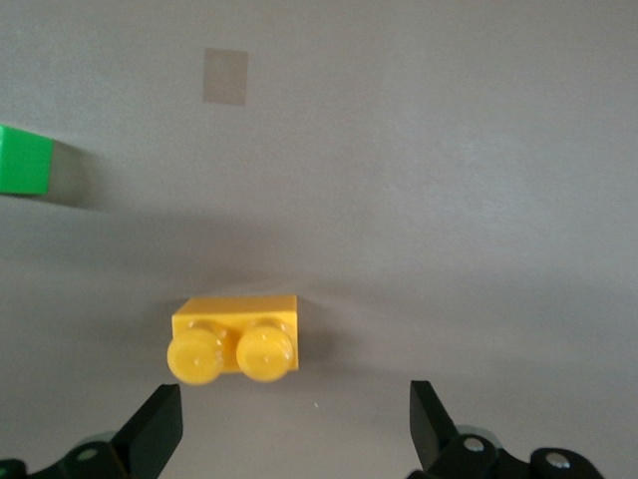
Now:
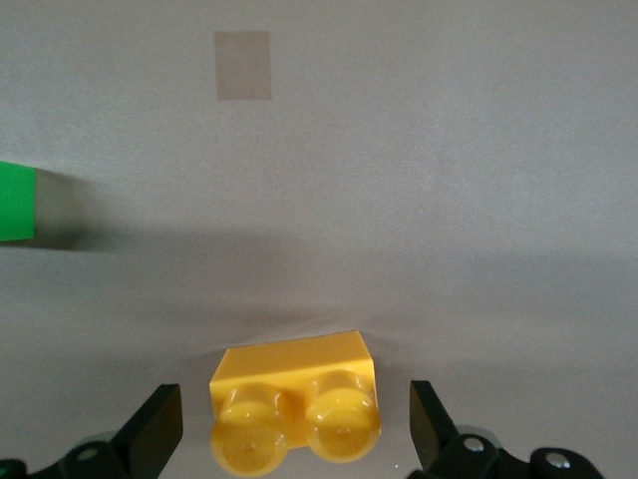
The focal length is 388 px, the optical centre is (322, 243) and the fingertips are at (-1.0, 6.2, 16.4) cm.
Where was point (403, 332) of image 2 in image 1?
[332, 300]
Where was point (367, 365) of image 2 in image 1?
[292, 316]
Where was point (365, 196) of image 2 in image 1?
[311, 189]
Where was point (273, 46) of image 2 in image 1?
[251, 64]
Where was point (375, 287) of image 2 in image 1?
[312, 262]
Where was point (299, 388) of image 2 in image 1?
[239, 326]
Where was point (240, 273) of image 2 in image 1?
[207, 240]
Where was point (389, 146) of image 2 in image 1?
[334, 152]
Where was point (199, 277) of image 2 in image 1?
[174, 240]
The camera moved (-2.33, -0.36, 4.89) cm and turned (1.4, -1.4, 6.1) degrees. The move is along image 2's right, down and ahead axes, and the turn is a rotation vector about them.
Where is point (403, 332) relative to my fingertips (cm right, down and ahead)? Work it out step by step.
In image 1: (332, 300)
Lens distortion: small
Corrected for the turn = (332, 300) rotated by (-1.4, 1.4, -6.1) degrees = (348, 308)
Disparity in x = 348 - 403 = -55 px
Pixels from centre = 348 - 322 = 26 px
Depth = (focal length * move right - pixels from centre * move ahead) / disparity = (388 * (-2.33) - 26 * 4.89) / (-55) = (-904.04 - 127.14) / (-55) = -1031.18 / (-55) = 18.7 cm
Right of the camera = (x - centre x) * depth / focal length = (403 - 322) * 18.7 / 388 = 3.9 cm
Down from the camera = (y - centre y) * depth / focal length = (332 - 243) * 18.7 / 388 = 4.3 cm
From the fingertips = (right, down, depth) - fingertips = (3.9, 4.3, 18.7) - (-1.0, 6.2, 16.4) = (4.9, -1.9, 2.3) cm
Between the fingers? no
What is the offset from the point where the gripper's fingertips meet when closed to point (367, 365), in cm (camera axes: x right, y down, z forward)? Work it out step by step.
In image 1: (292, 316)
Lens distortion: small
Corrected for the turn = (292, 316) rotated by (-1.4, 1.4, -6.1) degrees = (310, 328)
Disparity in x = 310 - 367 = -57 px
Pixels from centre = 310 - 322 = -12 px
Depth = (focal length * move right - pixels from centre * move ahead) / disparity = (388 * (-2.33) - (-12) * 4.89) / (-57) = (-904.04 - (-58.68)) / (-57) = -845.36 / (-57) = 14.8 cm
Right of the camera = (x - centre x) * depth / focal length = (367 - 322) * 14.8 / 388 = 1.7 cm
Down from the camera = (y - centre y) * depth / focal length = (365 - 243) * 14.8 / 388 = 4.7 cm
From the fingertips = (right, down, depth) - fingertips = (1.7, 4.7, 14.8) - (-1.0, 6.2, 16.4) = (2.7, -1.5, -1.6) cm
Between the fingers? maybe
